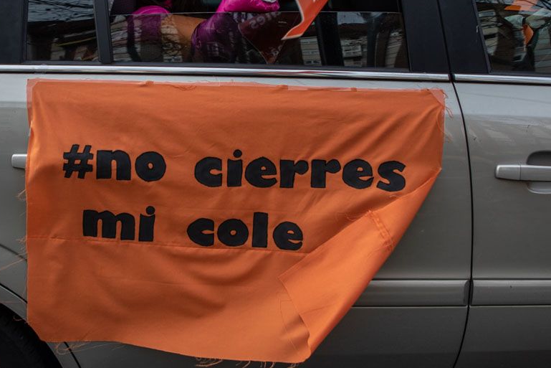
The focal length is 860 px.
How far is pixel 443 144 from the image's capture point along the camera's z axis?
215cm

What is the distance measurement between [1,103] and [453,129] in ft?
3.70

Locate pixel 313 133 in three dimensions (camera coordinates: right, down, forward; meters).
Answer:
(0.09, -0.12, 2.12)

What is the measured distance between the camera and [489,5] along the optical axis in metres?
2.27

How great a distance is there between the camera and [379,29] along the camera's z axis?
2.26m

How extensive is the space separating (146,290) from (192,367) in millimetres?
246

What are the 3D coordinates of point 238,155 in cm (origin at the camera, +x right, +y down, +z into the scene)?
(-9, -7, 211)

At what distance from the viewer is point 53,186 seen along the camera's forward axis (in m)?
2.08

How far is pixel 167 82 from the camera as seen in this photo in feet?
7.02

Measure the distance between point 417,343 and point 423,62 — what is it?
2.36ft

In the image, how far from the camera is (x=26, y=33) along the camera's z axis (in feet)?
7.06

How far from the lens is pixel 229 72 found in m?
2.17

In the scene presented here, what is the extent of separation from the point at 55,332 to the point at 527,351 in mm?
1219

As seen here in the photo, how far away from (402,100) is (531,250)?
50cm

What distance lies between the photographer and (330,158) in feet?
6.97

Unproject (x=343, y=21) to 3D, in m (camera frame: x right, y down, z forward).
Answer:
(0.18, -0.43, 2.28)

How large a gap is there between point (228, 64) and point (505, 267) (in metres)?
0.87

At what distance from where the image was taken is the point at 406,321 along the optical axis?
2247 mm
